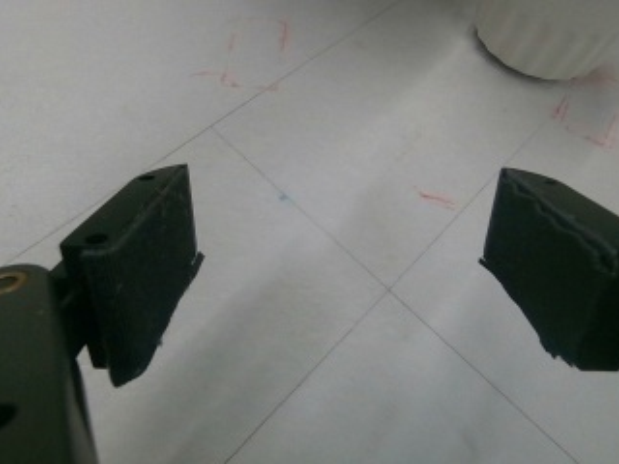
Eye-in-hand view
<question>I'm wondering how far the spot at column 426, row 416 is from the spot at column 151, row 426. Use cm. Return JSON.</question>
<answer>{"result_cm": 7.8}</answer>
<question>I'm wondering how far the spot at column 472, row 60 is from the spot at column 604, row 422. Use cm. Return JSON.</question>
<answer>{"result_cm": 15.3}</answer>
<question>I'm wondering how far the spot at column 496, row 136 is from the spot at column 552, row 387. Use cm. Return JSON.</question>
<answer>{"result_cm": 9.9}</answer>
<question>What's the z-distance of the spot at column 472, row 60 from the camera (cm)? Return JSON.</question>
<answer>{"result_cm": 19.2}</answer>
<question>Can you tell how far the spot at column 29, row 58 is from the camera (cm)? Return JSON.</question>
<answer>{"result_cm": 17.1}</answer>
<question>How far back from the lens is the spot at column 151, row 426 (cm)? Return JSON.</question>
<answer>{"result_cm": 11.5}</answer>
